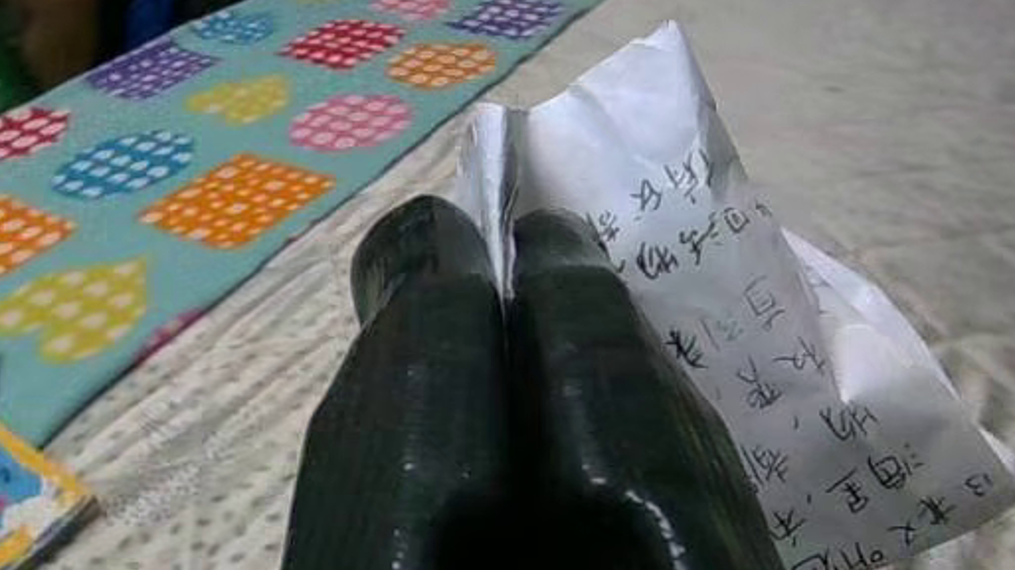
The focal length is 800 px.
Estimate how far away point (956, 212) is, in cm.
61.5
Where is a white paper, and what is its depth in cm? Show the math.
Position in the image: (869, 466)
Opposite edges: (547, 101), (905, 557)
Size in pixels = √((905 - 547)² + (557 - 101)²) = 580 px
Physical size ≈ 7.4 cm
Depth = focal length × physical size / size in pixels = 800 × 7.4 / 580 = 10.2 cm
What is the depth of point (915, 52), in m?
0.86
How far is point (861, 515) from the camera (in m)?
0.10
